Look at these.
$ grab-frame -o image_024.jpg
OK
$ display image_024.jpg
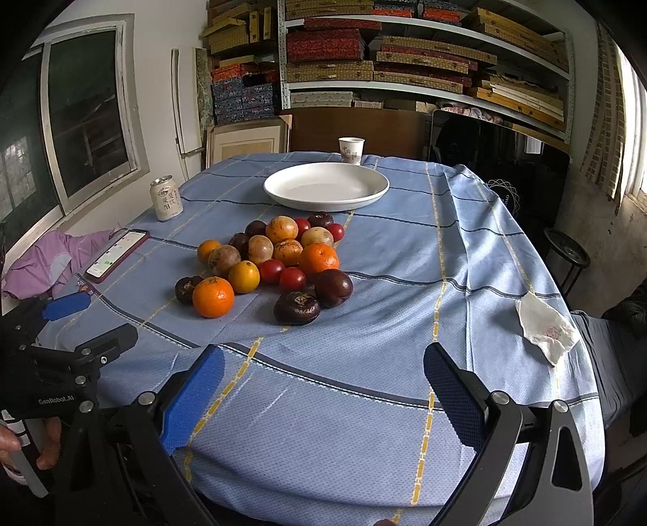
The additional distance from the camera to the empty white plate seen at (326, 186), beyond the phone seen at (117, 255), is eighteen centimetres.
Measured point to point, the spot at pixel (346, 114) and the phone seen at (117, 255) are one hundred forty centimetres apart.
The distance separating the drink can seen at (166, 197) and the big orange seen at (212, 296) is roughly thirty-five centimetres.
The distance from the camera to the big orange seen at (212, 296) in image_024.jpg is twenty-three centimetres.
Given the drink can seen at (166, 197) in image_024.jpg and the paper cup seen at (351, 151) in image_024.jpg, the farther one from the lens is the paper cup.
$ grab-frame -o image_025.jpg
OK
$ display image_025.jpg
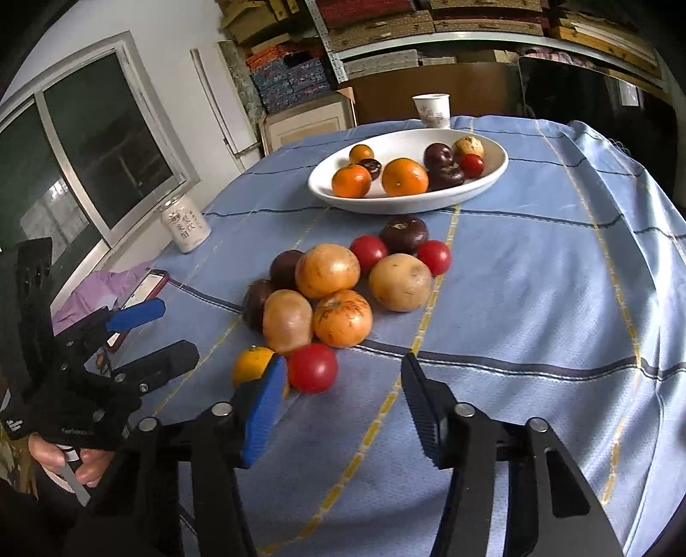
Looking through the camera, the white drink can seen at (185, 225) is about thirty-five centimetres away.
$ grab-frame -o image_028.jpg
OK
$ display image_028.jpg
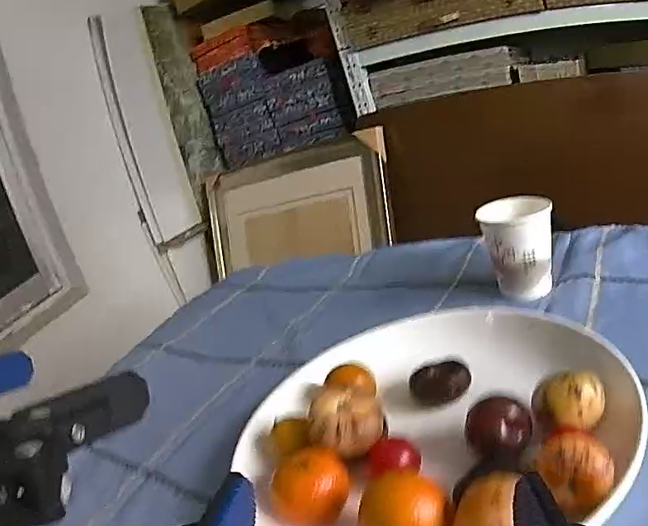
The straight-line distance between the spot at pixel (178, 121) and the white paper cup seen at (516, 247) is one hundred fifty centimetres.
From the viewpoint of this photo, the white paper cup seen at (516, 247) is forty-three centimetres away.
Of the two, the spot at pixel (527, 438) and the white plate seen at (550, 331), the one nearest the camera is the spot at pixel (527, 438).
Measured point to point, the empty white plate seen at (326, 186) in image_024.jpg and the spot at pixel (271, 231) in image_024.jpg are twenty-seven centimetres apart.
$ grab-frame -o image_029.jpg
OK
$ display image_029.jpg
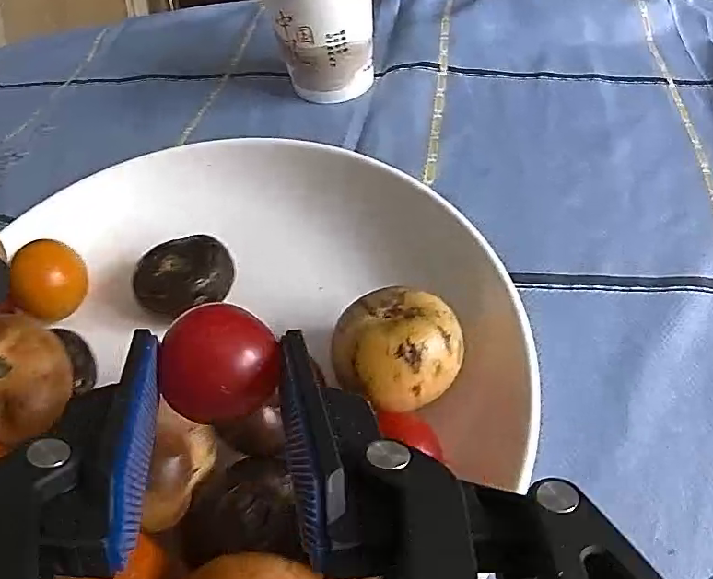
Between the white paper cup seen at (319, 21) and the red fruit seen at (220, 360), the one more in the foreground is the red fruit.
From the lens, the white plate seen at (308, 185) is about twenty-five centimetres away.
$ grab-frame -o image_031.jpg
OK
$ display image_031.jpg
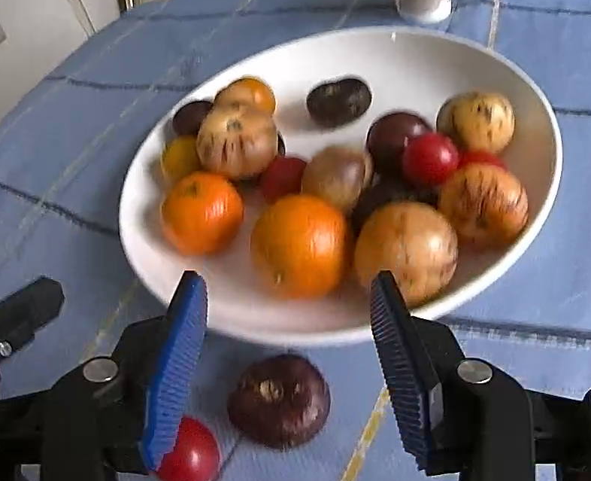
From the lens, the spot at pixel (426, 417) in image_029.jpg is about nineteen centimetres away.
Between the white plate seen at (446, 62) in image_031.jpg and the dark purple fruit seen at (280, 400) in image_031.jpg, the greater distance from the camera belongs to the white plate.
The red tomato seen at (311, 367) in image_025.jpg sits fourteen centimetres from the camera.
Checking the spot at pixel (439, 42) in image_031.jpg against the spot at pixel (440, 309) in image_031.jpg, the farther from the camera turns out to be the spot at pixel (439, 42) in image_031.jpg.
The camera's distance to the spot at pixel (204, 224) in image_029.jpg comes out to twenty-six centimetres.
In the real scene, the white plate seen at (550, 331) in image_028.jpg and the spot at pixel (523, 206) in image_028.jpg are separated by eighteen centimetres, point to point.
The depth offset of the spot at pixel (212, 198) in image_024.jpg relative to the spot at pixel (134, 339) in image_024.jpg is thirty-nine centimetres.
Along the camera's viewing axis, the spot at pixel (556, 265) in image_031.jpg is twenty centimetres out.
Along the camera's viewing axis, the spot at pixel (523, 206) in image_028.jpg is forty-seven centimetres out.
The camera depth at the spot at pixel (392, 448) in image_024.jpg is fourteen centimetres.
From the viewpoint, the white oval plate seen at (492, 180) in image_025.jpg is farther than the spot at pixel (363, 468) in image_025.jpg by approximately nine centimetres.
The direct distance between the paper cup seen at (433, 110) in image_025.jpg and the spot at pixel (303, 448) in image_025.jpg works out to fifty-four centimetres.
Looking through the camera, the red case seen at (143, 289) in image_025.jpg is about thirty-four centimetres away.
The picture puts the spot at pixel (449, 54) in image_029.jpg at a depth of thirty-five centimetres.
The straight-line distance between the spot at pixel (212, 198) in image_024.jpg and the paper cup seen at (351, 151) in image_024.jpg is thirty-nine centimetres.
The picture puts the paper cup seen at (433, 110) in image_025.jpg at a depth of thirty-nine centimetres.
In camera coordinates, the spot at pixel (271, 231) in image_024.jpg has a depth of thirty-two centimetres.
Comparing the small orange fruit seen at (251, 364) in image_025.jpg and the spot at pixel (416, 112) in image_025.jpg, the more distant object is the spot at pixel (416, 112) in image_025.jpg.
